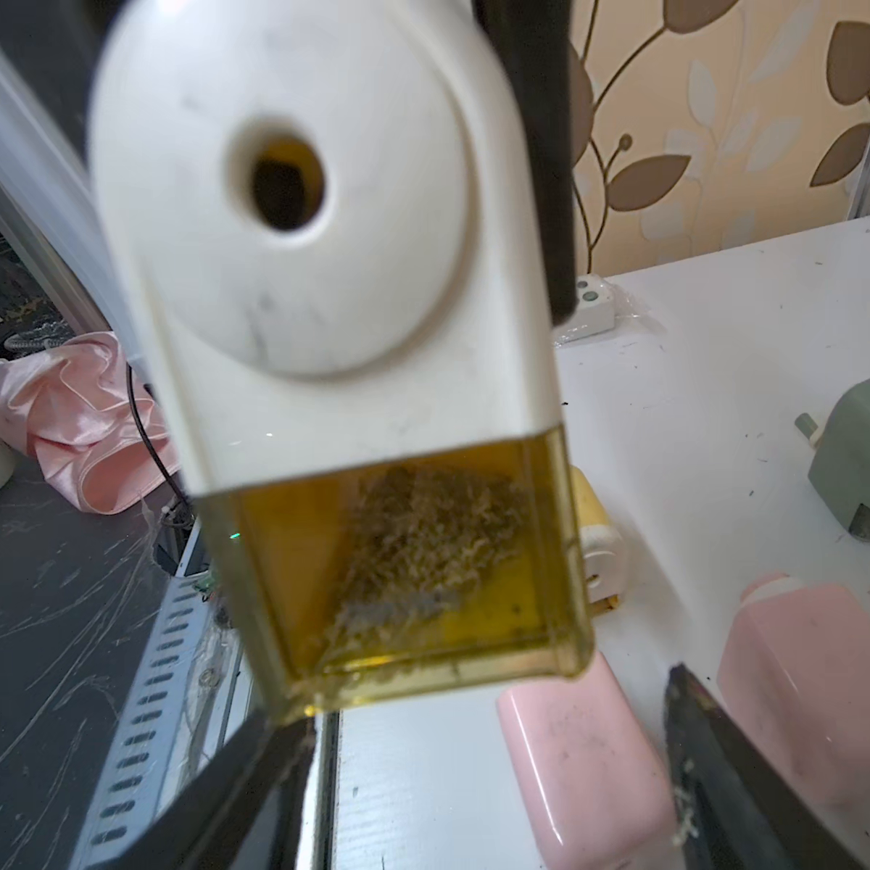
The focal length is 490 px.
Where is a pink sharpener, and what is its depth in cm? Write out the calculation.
Location: (590, 768)
Edges: (520, 789), (651, 746)
Span in pixels = √((651 − 520)² + (789 − 746)²) = 138 px
Actual span ≈ 5.1 cm
Depth = focal length × actual span / span in pixels = 490 × 5.1 / 138 = 18.1 cm
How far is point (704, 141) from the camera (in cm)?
59.5
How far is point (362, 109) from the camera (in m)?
0.05
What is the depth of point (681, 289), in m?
0.56
